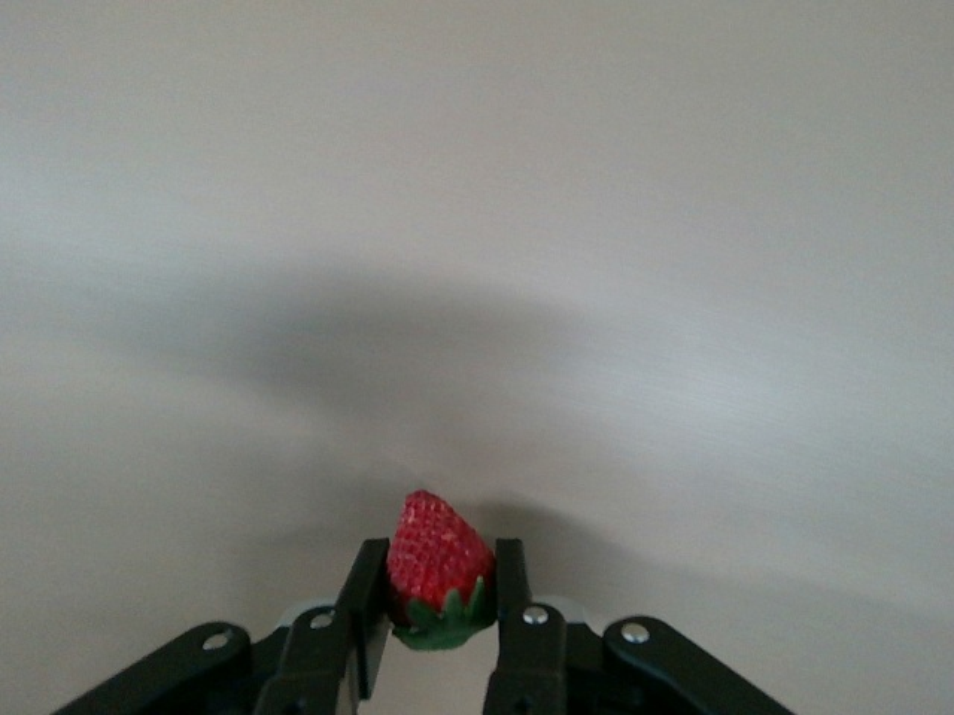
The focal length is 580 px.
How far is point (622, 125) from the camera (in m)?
0.174
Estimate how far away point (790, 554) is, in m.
0.174
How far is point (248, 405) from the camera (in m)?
0.185
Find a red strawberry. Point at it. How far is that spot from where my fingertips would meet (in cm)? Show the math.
Where the fingertips would meet: pixel (442, 569), depth ≈ 16.4 cm
Red strawberry: pixel (438, 559), depth ≈ 13.7 cm
Ahead = object depth − fingertip depth = 13.7 − 16.4 = -2.7 cm
Right of the fingertips ≈ 0.1 cm
Down from the fingertips ≈ -1.2 cm
Straight-line distance = √(ahead² + right² + down²) = √((-2.7)² + 0.1² + (-1.2)²) = 3.0 cm
